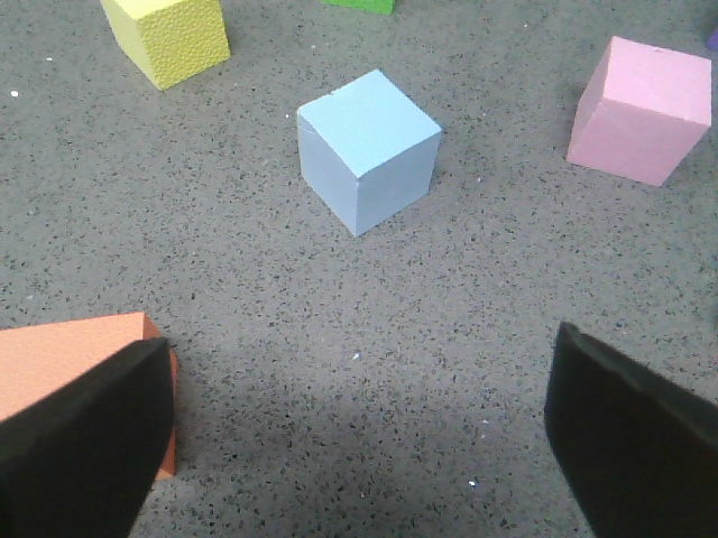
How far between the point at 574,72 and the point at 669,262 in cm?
16.9

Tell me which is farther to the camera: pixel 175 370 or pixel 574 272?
pixel 574 272

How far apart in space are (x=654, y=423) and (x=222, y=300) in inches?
10.48

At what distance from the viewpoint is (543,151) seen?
1.249 ft

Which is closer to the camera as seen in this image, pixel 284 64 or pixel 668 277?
pixel 668 277

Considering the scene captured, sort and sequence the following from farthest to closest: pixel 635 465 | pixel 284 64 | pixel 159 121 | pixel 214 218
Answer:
pixel 284 64 > pixel 159 121 > pixel 214 218 > pixel 635 465

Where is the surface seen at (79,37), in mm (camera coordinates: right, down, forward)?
(-215, -158, 424)

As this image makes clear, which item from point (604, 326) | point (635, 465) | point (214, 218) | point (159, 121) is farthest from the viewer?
point (159, 121)

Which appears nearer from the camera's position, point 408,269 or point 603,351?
point 603,351

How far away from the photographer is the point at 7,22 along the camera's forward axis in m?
0.431

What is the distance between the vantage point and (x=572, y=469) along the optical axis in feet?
0.306

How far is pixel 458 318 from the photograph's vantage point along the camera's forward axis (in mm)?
312

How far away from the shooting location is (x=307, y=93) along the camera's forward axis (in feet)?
1.320

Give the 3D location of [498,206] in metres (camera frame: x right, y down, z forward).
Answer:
(0.089, -0.024, 0.355)

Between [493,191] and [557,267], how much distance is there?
65 mm

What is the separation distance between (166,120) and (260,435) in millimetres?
227

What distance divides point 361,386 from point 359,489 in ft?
0.162

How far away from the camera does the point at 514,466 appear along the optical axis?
272 mm

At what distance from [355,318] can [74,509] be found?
9.51 inches

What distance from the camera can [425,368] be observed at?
0.296 metres

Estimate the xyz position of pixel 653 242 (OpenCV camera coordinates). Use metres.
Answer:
(0.182, -0.001, 0.345)

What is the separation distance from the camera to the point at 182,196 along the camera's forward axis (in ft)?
1.148

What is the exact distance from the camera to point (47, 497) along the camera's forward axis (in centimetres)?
6.6
